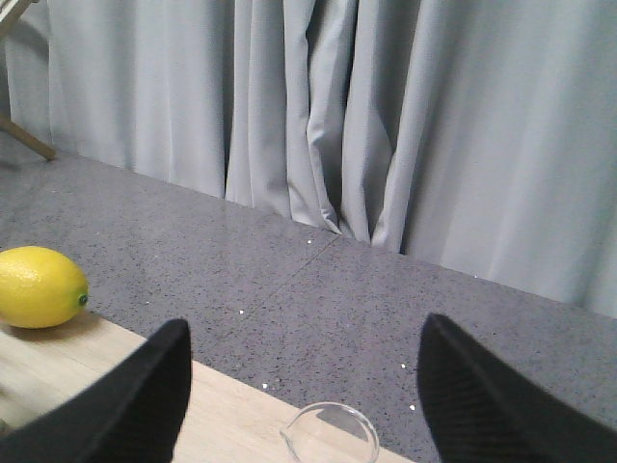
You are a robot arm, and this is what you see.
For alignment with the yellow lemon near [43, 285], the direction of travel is left.
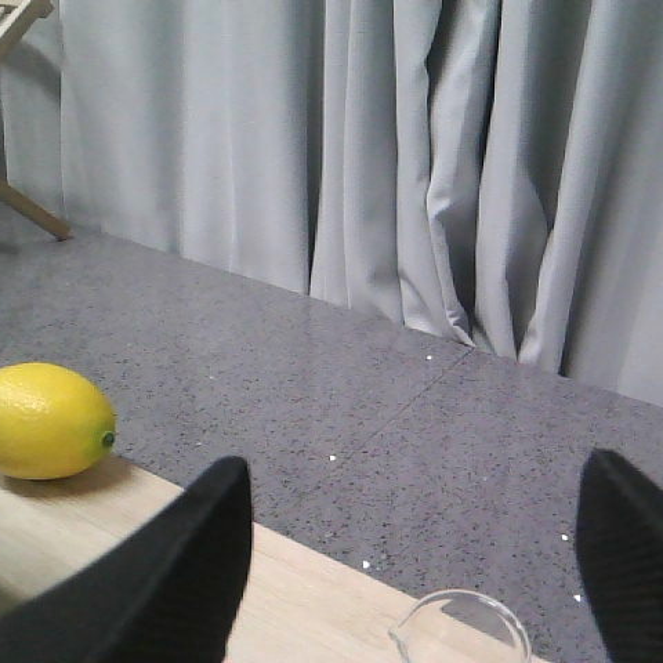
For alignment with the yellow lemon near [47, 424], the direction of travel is left.
